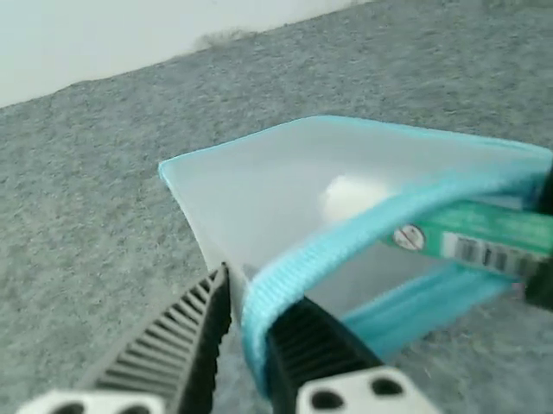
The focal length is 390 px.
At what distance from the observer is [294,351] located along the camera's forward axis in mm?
91

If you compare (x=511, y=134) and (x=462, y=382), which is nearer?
(x=462, y=382)

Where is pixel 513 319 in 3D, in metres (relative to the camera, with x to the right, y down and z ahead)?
(0.117, 0.055, 0.192)

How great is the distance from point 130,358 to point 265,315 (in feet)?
0.109

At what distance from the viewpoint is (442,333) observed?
19.3 centimetres

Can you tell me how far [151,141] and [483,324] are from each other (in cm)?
27.8

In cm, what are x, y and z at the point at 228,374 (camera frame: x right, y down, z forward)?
(-2.4, 8.4, 19.7)

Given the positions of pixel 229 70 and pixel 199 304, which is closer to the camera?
pixel 199 304

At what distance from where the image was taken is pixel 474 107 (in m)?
0.298

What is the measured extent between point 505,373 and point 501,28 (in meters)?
0.324

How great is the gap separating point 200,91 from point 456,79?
0.748 feet

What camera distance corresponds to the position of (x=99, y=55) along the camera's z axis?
40.8 centimetres

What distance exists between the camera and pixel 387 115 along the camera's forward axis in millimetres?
309

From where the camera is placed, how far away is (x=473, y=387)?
0.576 ft

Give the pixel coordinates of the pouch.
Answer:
(285, 181)

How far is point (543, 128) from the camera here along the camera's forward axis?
0.892ft

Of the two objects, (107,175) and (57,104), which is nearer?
(107,175)

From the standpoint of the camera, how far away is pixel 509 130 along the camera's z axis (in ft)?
0.904
